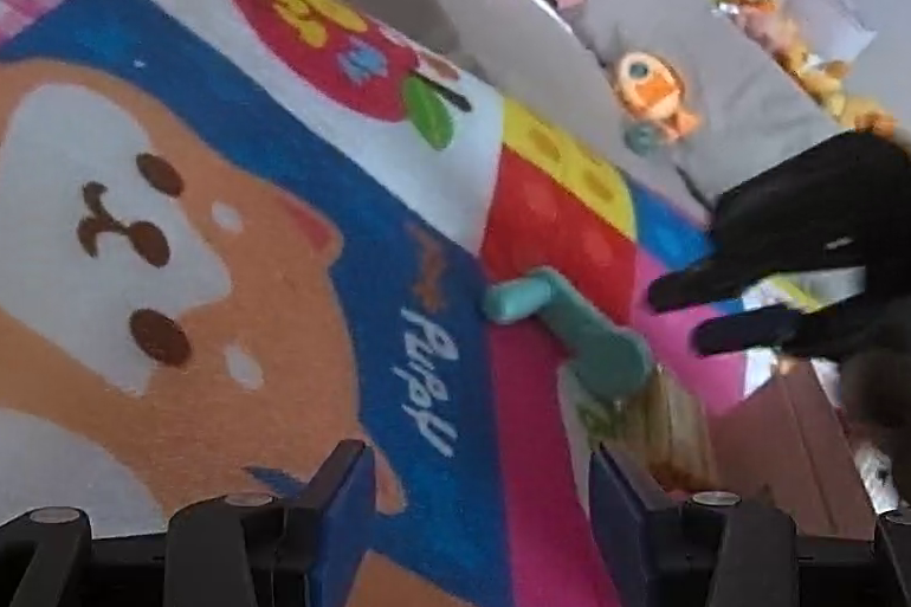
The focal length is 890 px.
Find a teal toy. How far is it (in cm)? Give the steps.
Position in the image: (611, 360)
Opposite edges: (504, 282), (644, 384)
Size in the image = sqrt((644 - 504)^2 + (384 - 282)^2) = 173 px
Real size: about 7.0 cm
Depth = focal length * real size / size in the image = 890 * 7.0 / 173 = 36.0 cm
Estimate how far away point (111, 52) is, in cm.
26.8
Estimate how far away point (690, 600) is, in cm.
9.8
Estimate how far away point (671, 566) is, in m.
0.10
